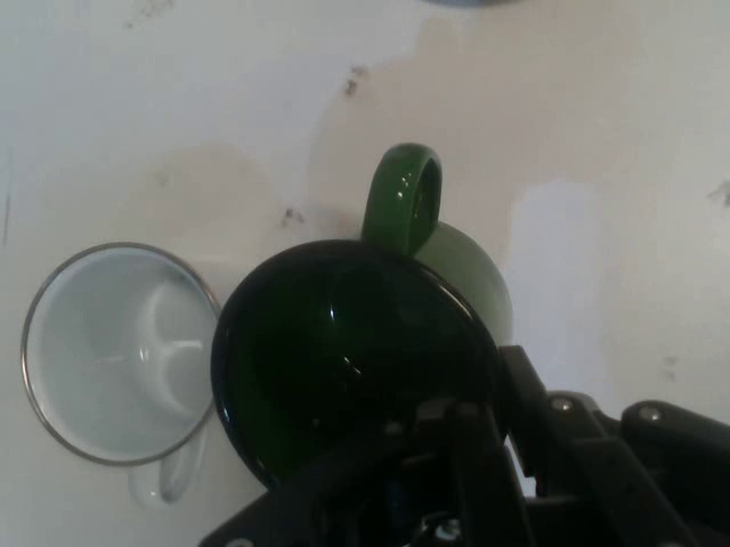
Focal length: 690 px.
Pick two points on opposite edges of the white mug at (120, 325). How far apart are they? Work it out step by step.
True size ≈ 8.6 cm
Endpoints: (110, 464), (126, 243)
Size in the image = √((126 − 110)² + (464 − 243)²) = 222 px
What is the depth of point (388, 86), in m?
0.328
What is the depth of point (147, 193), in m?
0.350
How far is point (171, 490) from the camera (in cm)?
34.4
